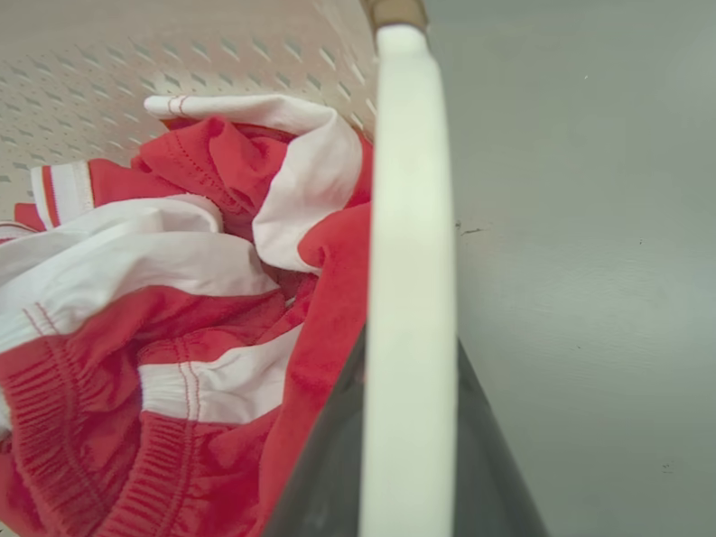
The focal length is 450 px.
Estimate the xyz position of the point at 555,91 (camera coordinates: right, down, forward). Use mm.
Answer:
(141, -126, 312)

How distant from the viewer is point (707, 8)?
0.320 metres

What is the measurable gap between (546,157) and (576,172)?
0.023 meters

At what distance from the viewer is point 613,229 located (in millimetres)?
282

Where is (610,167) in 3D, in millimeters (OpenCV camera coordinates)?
(175, -71, 294)

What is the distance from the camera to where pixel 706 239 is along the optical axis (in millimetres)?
275

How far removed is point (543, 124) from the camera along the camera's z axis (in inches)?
12.17

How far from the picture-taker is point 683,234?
279 millimetres

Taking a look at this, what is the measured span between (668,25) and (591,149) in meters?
0.123

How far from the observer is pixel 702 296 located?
0.262 metres

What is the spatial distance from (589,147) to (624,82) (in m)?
0.057

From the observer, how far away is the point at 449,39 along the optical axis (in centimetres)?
36.1

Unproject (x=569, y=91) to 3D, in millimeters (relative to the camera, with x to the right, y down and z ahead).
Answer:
(150, -126, 309)

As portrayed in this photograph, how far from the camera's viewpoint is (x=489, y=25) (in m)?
0.346

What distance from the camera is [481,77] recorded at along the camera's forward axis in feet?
1.116
